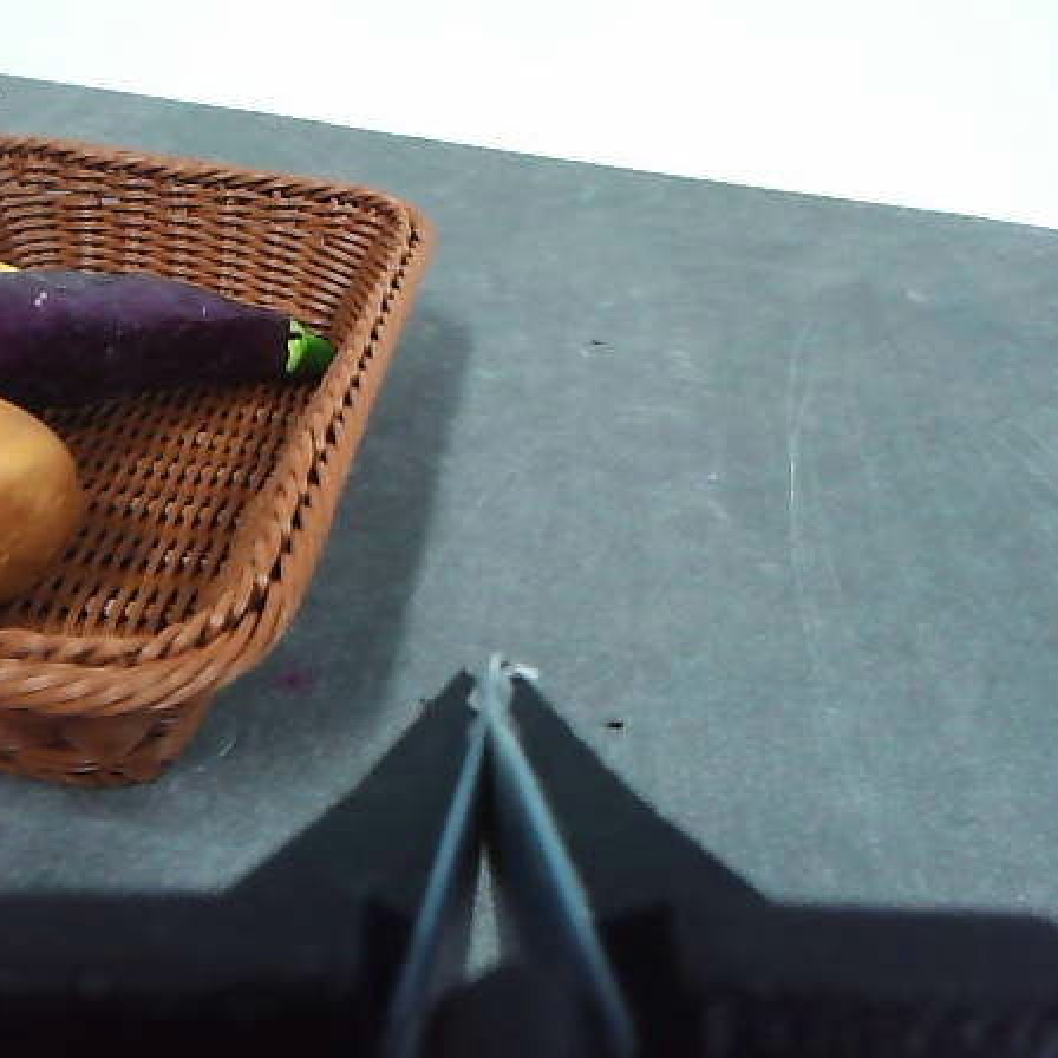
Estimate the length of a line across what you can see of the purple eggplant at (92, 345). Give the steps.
True size ≈ 3.7 cm
Opposite edges: (92, 272), (92, 400)
Size in the image = 400 − 272 = 128 px
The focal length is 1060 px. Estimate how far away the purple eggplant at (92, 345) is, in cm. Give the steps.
Depth = focal length × true size / size in the image = 1060 × 3.7 / 128 = 30.6 cm
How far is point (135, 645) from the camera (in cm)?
20.5
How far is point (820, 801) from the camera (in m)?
0.28
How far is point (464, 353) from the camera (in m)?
0.46
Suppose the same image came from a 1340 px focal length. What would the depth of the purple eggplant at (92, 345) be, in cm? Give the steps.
Depth = focal length × true size / size in the image = 1340 × 3.7 / 128 = 38.7 cm
